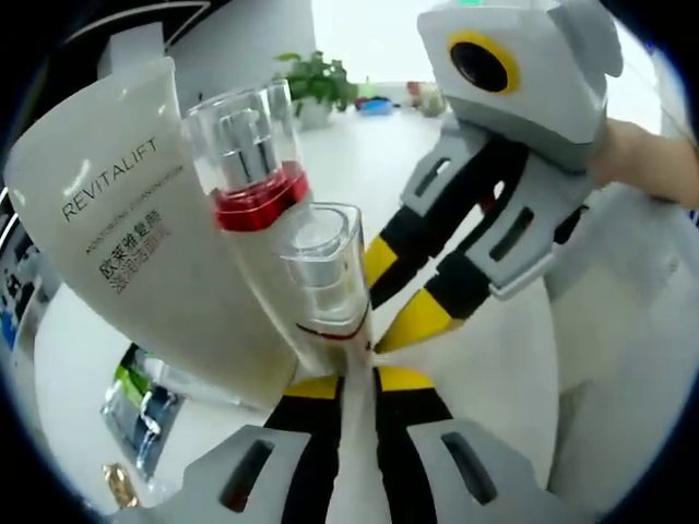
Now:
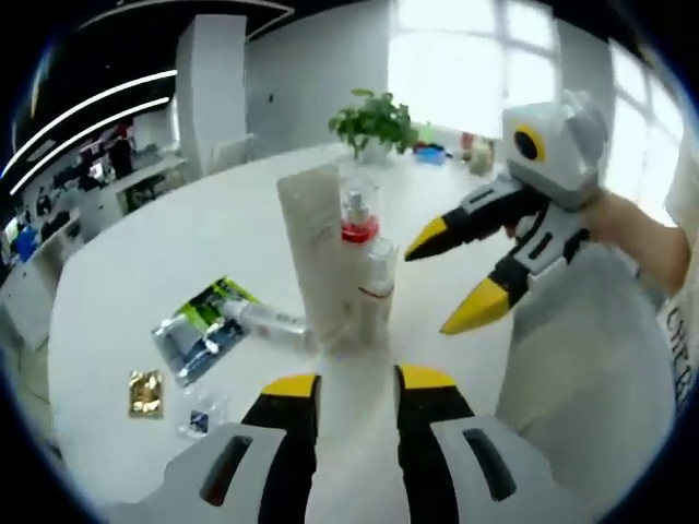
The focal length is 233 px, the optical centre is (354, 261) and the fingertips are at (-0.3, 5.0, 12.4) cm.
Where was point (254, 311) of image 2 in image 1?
[171, 374]
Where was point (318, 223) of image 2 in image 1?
[125, 211]
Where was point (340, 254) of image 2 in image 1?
[213, 261]
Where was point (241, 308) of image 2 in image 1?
[159, 370]
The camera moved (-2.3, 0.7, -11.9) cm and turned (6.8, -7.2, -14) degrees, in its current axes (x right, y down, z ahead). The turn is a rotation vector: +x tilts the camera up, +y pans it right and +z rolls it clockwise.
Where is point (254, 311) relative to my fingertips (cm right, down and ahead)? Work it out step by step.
In image 1: (171, 374)
Lens distortion: too large to triangulate
Estimated depth ≈ 24.6 cm
Right of the camera ≈ -11.5 cm
Down from the camera ≈ 5.7 cm
From the fingertips = (right, down, depth) - fingertips = (-11.5, 5.7, 24.6) - (-0.3, 5.0, 12.4) = (-11.2, 0.7, 12.2) cm
Is that point where the fingertips would close? no
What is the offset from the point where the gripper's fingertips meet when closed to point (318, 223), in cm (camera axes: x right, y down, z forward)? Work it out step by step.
In image 1: (125, 211)
Lens distortion: too large to triangulate
Estimated depth ≈ 15.8 cm
Right of the camera = (x - centre x) × depth / focal length = (318 - 354) × 15.8 / 233 = -2.4 cm
Down from the camera = (y - centre y) × depth / focal length = (223 - 261) × 15.8 / 233 = -2.6 cm
From the fingertips = (right, down, depth) - fingertips = (-2.4, -2.6, 15.8) - (-0.3, 5.0, 12.4) = (-2.1, -7.6, 3.4) cm
Is that point where the fingertips would close? no
